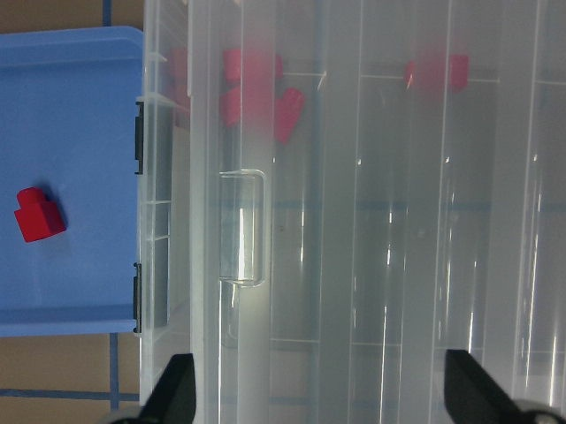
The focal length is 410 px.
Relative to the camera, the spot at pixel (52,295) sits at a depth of 49.4 centimetres.
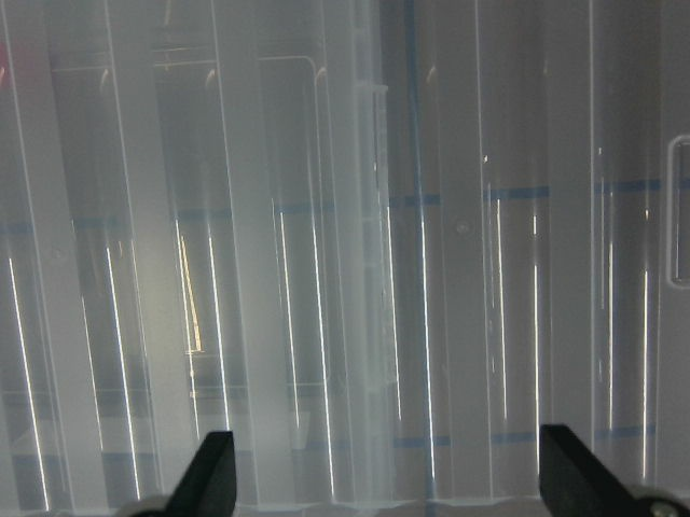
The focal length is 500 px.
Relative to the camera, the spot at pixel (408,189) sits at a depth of 46.5 centimetres.
